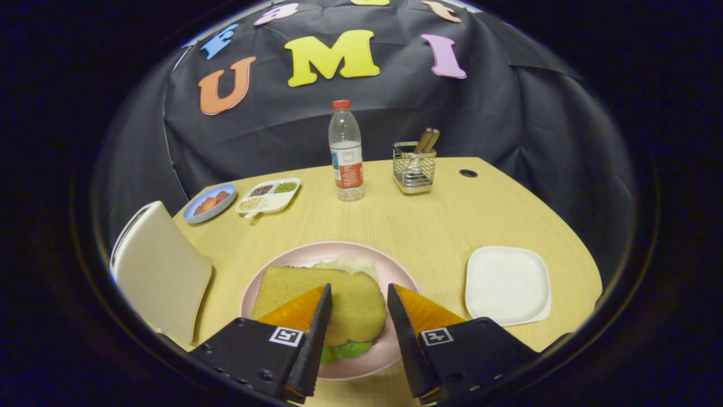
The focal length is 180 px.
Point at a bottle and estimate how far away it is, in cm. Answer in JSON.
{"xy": [345, 134], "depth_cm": 31.2}
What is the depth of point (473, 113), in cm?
59.8
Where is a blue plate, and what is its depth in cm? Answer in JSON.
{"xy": [222, 207], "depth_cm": 38.0}
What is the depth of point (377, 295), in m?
0.155
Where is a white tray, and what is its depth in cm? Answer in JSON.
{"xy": [274, 201], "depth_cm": 39.9}
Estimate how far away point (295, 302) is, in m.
0.103
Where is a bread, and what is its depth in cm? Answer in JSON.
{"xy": [357, 318], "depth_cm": 13.0}
